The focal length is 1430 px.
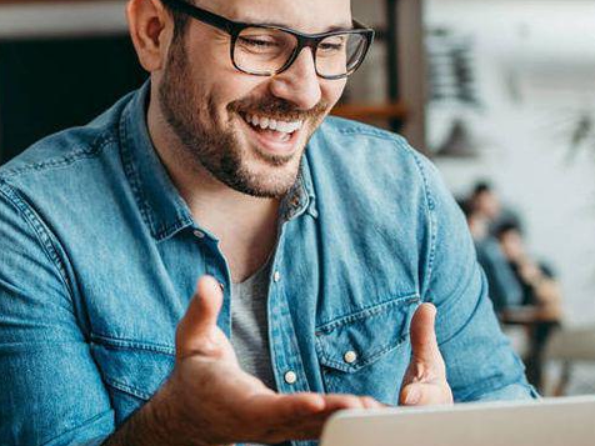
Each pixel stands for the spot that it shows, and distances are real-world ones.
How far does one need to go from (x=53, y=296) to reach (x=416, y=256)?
43 cm

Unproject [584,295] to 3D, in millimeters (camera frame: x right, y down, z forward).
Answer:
(935, 233, 4920)

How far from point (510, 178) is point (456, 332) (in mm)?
3423

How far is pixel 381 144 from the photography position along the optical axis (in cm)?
172

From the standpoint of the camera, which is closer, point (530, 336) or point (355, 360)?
point (355, 360)

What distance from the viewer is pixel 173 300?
1493 mm

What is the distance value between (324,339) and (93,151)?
1.05 feet

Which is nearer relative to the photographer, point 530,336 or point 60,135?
point 60,135

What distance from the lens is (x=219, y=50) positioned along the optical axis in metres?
1.48

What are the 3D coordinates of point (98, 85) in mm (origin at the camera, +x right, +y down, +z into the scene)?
(-817, -564, 5824)

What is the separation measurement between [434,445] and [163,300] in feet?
2.02

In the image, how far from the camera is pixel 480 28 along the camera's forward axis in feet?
16.1

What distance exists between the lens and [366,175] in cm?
166

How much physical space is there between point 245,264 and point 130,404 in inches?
8.8

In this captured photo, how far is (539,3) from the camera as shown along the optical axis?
4.80 meters

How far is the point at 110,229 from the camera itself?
4.89 ft

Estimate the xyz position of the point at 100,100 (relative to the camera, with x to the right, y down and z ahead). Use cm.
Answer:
(-80, -50, 580)

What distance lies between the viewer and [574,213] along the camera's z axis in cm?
489

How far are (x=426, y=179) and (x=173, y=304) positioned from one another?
14.5 inches

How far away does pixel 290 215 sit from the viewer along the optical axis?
5.15 ft
